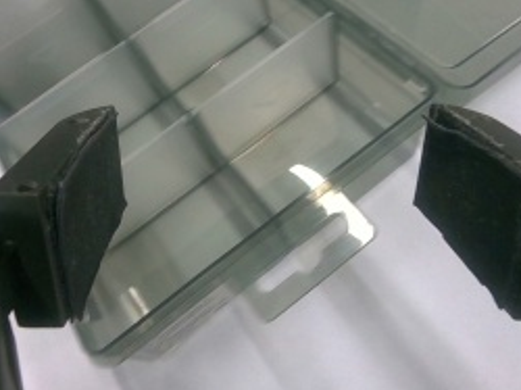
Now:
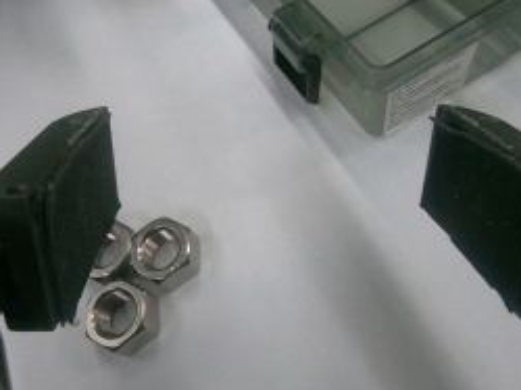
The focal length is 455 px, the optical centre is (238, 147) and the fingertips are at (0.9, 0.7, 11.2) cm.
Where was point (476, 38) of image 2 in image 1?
[214, 286]
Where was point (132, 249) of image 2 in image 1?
out of view
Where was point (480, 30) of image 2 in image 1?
[215, 279]
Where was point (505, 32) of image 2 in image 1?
[235, 280]
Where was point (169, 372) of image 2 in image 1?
out of view
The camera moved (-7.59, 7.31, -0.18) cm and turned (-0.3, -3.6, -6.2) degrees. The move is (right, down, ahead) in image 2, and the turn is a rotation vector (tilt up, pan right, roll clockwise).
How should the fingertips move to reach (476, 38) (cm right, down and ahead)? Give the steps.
Match in image 1: (214, 286)
Lens distortion: small
Corrected for the turn = (214, 286) rotated by (0.3, 3.6, 6.2) degrees = (228, 281)
Disparity in x = 228 - 476 = -248 px
Pixels from centre = 228 - 238 = -10 px
Depth = (focal length · move right - pixels from centre · move ahead) / disparity = (455 · (-7.59) - (-10) · (-0.18)) / (-248) = (-3453.45 - 1.8) / (-248) = -3455.25 / (-248) = 13.9 cm
Right of the camera = (x - centre x) · depth / focal length = (476 - 238) · 13.9 / 455 = 7.3 cm
Down from the camera = (y - centre y) · depth / focal length = (38 - 147) · 13.9 / 455 = -3.3 cm
Offset = (right, down, depth) - fingertips = (7.3, -3.3, 13.9) - (0.9, 0.7, 11.2) = (6.4, -4.0, 2.7) cm
Between the fingers? no
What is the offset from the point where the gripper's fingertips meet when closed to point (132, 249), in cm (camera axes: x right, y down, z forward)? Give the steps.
Match in image 1: out of view, so can't triangulate
Depth by eye ≈ 15.1 cm
Right of the camera = (x - centre x) · depth / focal length = (132 - 238) · 15.1 / 455 = -3.5 cm
Down from the camera = (y - centre y) · depth / focal length = (249 - 147) · 15.1 / 455 = 3.4 cm
Offset = (right, down, depth) - fingertips = (-3.5, 3.4, 15.1) - (0.9, 0.7, 11.2) = (-4.4, 2.7, 3.9) cm
Between the fingers? no
